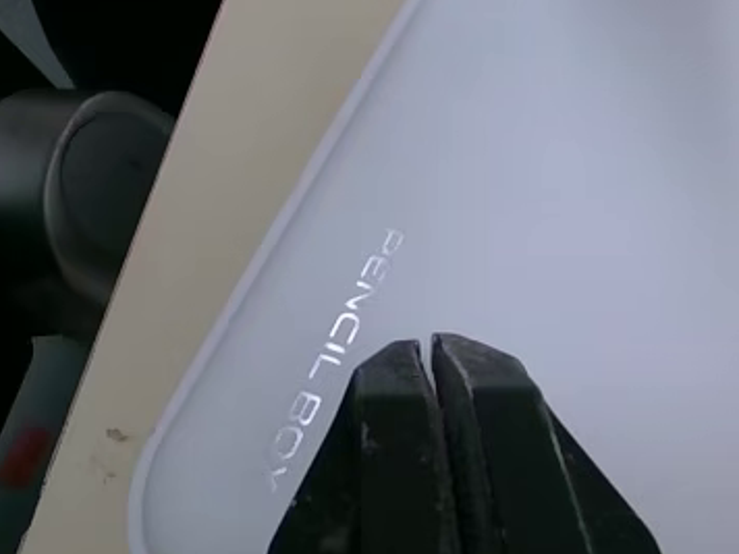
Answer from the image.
Prompt: Would you say the point at [378, 262] lies more than 0.19 m from where the camera is?
Response: no

Prompt: How much farther from the viewer is the point at [380, 214] than the point at [399, 519] in m?
Response: It's 0.062 m deeper.

Prompt: How far off is the point at [299, 272] from whoever took this picture in m?
Response: I'd say 0.121 m.

Prompt: Say the depth of the point at [21, 552]. (Unit: m)
Response: 0.154 m, roughly.

Prompt: From where the camera is, is the point at [634, 517] the more distant one compared to the point at [69, 455]?
Response: no

Prompt: The point at [634, 517] to the point at [299, 272], how far in m?
Response: ~0.065 m

Prompt: Estimate the distance that separates the point at [378, 262] and the point at [399, 519]. (Unit: m)
Response: 0.061 m

